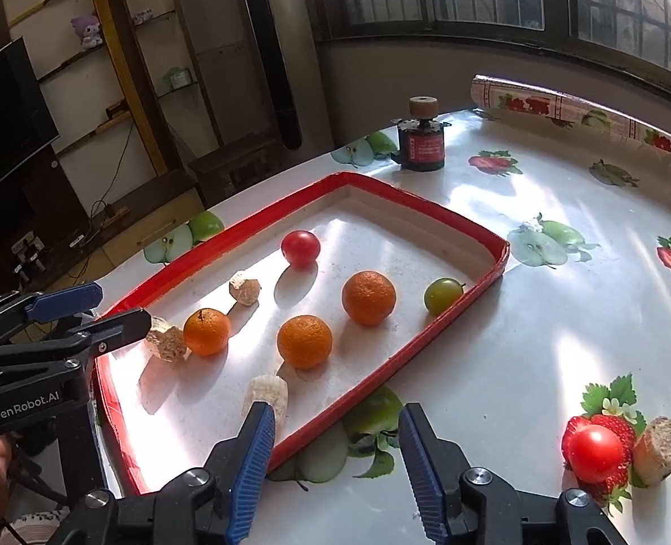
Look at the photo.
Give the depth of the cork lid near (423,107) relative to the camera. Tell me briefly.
Maybe 36.6 centimetres.
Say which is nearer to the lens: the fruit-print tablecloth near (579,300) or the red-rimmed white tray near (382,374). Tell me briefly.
The red-rimmed white tray is nearer the lens.
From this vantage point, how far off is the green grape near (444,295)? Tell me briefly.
The depth is 22.6 centimetres.
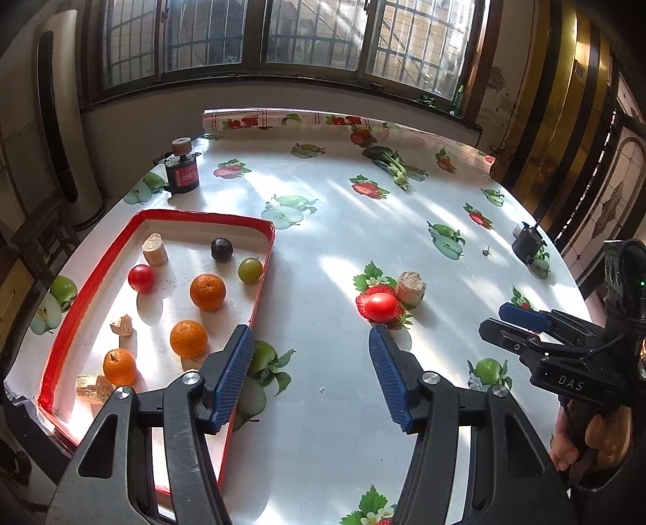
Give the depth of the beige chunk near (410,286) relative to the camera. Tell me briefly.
Maybe 26.1 centimetres.
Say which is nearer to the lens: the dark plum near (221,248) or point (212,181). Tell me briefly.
The dark plum near (221,248) is nearer the lens.
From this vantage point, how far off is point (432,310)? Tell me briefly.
The depth is 27.3 centimetres.
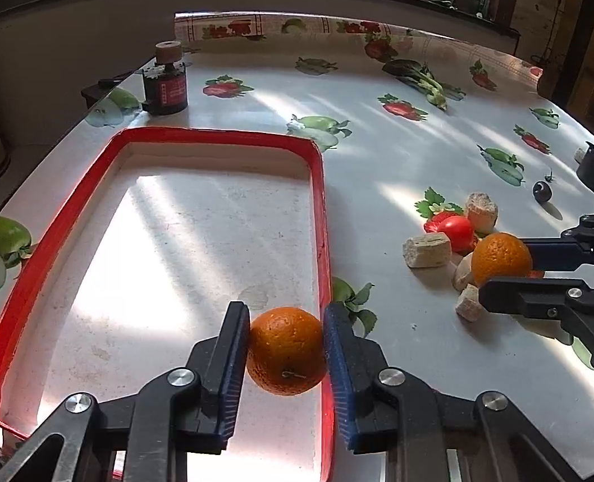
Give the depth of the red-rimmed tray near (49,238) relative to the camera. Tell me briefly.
Maybe 21.2 centimetres.
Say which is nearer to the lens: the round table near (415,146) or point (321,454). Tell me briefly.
Point (321,454) is nearer the lens.
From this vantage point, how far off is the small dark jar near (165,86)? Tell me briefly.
The depth is 37.8 centimetres.
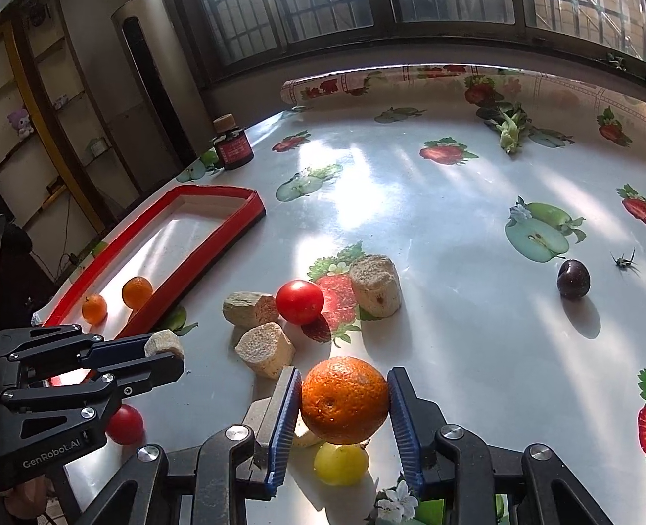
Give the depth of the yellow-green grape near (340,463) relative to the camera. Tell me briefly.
Maybe 12.0 centimetres.
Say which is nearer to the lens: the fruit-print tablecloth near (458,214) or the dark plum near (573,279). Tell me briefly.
The dark plum is nearer the lens.
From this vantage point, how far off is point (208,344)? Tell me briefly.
The depth is 22.3 centimetres.
